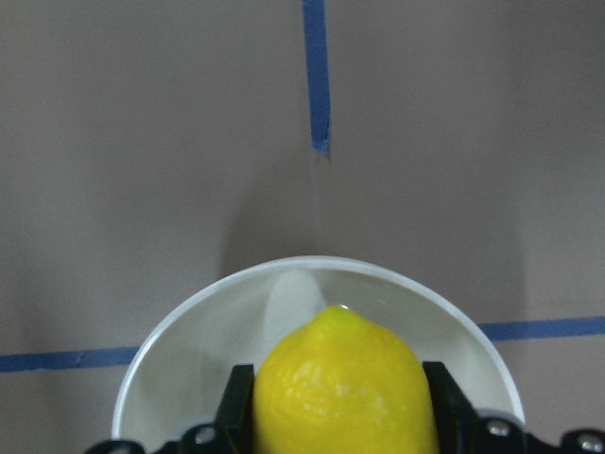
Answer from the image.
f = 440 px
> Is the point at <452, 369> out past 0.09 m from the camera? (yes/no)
Yes
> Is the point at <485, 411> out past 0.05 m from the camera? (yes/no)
Yes
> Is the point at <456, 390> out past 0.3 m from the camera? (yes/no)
No
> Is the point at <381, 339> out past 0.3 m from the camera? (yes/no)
No
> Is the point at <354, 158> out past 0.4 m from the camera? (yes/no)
No
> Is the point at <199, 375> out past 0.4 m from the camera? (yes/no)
No
